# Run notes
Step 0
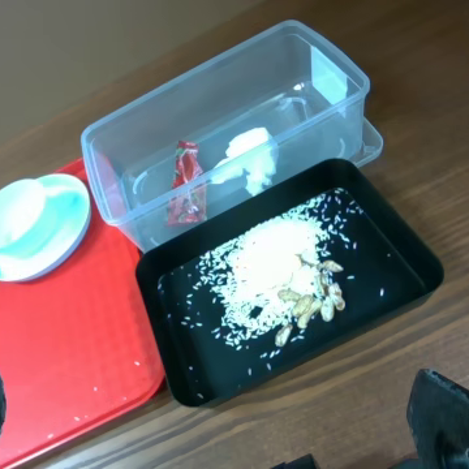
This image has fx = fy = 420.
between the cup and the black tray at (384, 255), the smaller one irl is the cup.
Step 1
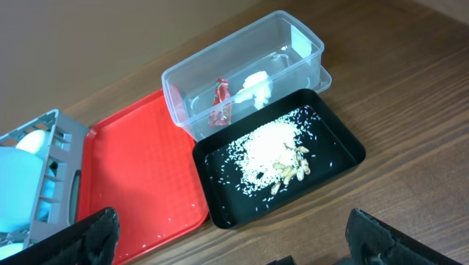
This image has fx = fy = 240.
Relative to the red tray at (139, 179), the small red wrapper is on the right in the image.
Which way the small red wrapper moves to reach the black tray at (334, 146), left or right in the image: right.
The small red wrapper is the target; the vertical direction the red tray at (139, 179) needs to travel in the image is up.
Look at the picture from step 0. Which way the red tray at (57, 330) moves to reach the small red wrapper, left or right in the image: right.
